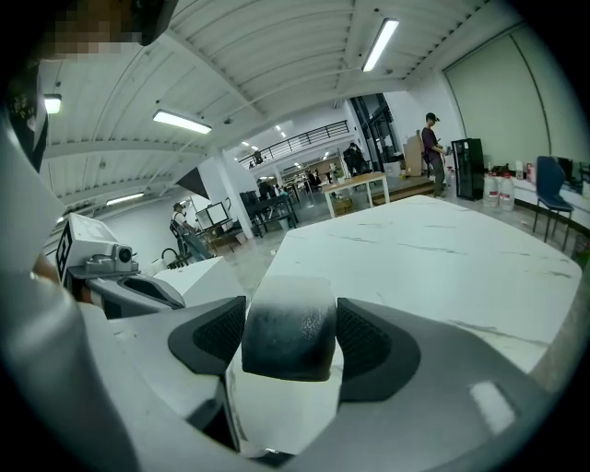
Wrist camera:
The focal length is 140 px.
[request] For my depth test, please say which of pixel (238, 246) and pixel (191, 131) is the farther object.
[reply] pixel (238, 246)
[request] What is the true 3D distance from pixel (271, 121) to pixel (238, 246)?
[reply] roughly 338cm
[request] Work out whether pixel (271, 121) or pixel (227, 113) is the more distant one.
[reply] pixel (271, 121)
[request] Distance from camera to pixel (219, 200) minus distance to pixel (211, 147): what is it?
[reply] roughly 94cm
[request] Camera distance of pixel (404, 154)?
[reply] roughly 348cm
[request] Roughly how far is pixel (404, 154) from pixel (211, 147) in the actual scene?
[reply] roughly 584cm
